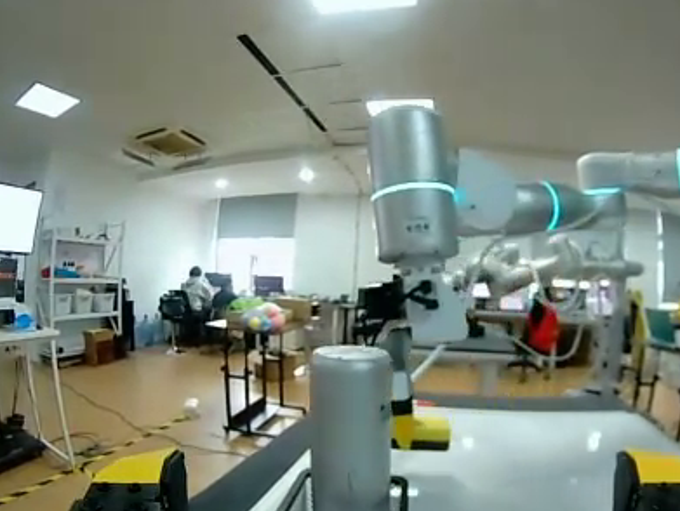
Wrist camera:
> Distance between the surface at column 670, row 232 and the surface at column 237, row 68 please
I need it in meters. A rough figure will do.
I get 5.53 m.
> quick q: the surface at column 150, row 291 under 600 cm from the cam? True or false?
True
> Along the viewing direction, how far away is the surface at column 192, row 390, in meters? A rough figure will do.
3.06 m from the camera.
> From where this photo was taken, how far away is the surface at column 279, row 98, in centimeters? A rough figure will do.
304 cm from the camera.
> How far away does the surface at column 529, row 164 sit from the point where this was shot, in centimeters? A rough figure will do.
The camera is 386 cm from the surface at column 529, row 164.
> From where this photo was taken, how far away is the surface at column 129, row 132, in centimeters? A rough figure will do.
Maybe 342 cm.
